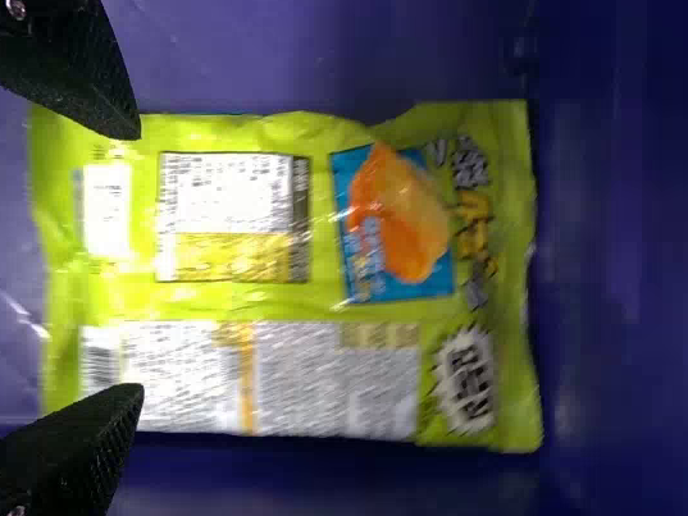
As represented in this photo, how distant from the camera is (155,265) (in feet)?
0.72

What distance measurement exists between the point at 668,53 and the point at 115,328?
23.5cm

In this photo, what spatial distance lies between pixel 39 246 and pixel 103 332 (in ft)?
0.26

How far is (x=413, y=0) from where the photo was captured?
0.26 m

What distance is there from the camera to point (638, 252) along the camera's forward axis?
17.6 cm

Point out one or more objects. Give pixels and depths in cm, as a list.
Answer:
- green snack bag [297, 288]: 22.0 cm

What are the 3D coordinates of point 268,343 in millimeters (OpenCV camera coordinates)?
(-33, 38, 222)

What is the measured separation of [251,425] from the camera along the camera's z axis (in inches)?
8.95

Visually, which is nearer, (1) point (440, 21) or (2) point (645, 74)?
(2) point (645, 74)

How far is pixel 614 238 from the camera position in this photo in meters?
0.19

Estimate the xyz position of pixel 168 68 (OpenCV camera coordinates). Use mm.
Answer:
(-91, -99, 260)

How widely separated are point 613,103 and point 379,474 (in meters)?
0.19

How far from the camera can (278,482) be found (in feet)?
0.75

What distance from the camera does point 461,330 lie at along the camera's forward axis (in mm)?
225

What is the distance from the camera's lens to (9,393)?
267 mm

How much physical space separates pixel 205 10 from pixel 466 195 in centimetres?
16.4

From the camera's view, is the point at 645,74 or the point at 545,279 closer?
the point at 645,74
